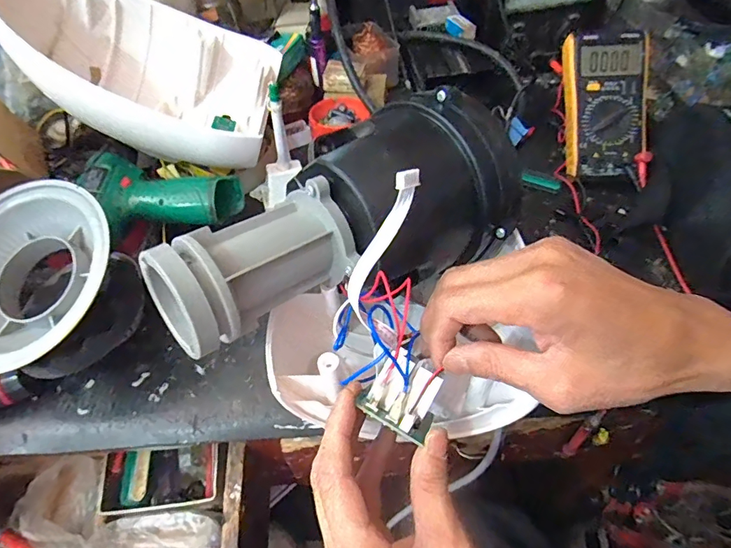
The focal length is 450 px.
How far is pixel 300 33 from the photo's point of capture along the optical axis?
63.0cm

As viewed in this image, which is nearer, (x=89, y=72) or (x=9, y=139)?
(x=9, y=139)

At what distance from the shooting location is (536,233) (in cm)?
47.7

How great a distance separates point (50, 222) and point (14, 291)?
0.063 metres

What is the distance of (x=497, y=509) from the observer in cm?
46.4

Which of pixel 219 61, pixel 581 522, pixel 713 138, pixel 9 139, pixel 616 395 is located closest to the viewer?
pixel 616 395

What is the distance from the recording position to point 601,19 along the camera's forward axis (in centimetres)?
66.8

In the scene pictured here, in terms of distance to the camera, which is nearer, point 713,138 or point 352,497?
point 352,497

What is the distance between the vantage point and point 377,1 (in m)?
0.705

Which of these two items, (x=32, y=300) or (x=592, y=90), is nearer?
(x=32, y=300)

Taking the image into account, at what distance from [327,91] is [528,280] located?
0.483 m

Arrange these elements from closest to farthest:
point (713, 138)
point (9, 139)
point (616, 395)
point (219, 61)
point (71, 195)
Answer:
point (616, 395) < point (71, 195) < point (9, 139) < point (713, 138) < point (219, 61)

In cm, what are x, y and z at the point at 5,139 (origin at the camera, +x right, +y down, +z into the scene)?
(-32.3, -12.1, 40.3)

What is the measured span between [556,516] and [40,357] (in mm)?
910

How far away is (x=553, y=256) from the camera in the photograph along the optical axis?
23.0 cm

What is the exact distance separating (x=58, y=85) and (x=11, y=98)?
158 mm

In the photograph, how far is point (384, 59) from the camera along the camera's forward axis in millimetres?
654

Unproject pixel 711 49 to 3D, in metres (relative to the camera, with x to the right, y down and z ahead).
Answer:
(0.383, -0.248, 0.497)

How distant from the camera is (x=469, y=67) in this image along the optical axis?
2.030 ft

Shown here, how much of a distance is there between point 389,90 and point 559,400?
0.577 m

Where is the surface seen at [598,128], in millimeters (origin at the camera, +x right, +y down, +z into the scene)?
(261, -163, 504)

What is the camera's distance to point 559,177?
509 mm

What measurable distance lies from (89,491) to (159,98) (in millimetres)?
433
